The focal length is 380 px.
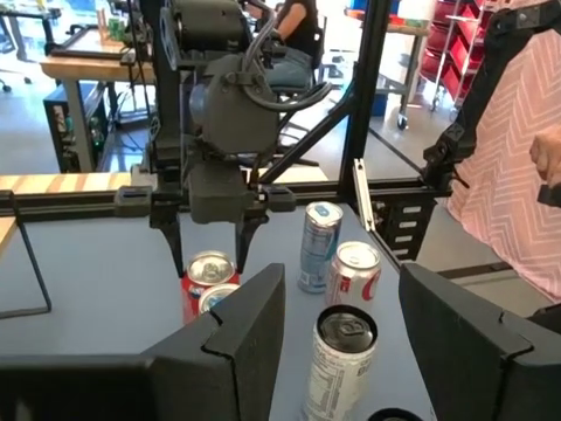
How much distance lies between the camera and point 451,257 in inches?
84.59

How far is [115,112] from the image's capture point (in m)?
2.92

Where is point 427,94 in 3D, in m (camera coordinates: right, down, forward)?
(1.791, -1.419, 4.489)

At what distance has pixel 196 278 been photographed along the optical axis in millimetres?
423

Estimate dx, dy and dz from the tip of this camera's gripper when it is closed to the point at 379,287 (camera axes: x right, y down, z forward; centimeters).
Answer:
(14.6, 10.6, 50.5)

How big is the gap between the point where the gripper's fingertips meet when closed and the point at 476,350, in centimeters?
4.8

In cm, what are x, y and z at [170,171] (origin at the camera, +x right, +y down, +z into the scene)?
(-20.1, -7.2, 71.0)

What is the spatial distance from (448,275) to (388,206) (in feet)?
4.46

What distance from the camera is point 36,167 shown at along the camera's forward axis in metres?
2.62

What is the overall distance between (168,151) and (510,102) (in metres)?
2.05

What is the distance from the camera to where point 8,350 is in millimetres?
473

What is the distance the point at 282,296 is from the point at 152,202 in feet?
1.04

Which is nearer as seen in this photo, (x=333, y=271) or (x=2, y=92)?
(x=333, y=271)

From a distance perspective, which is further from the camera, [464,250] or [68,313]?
[464,250]

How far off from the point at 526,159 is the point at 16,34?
14.088ft

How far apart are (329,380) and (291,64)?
227.7 cm

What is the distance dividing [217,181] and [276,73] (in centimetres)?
213.0

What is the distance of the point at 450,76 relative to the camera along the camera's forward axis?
4.16 meters

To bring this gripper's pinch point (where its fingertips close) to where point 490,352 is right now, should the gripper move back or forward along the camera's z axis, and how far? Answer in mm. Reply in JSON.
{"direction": "back", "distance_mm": 49}

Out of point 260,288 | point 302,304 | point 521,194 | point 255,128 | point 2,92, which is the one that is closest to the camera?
point 260,288

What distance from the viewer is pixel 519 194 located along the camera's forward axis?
2.03 meters

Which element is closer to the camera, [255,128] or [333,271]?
[255,128]

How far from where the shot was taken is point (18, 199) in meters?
0.72

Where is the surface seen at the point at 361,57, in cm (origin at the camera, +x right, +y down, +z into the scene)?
(15.1, -28.3, 69.3)

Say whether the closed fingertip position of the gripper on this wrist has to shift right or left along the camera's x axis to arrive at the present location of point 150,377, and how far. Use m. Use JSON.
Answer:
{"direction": "left", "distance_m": 0.030}

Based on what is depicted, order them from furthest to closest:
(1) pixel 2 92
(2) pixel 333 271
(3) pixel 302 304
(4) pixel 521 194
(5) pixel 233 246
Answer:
(1) pixel 2 92 > (4) pixel 521 194 > (5) pixel 233 246 > (3) pixel 302 304 > (2) pixel 333 271

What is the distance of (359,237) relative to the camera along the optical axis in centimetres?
73.3
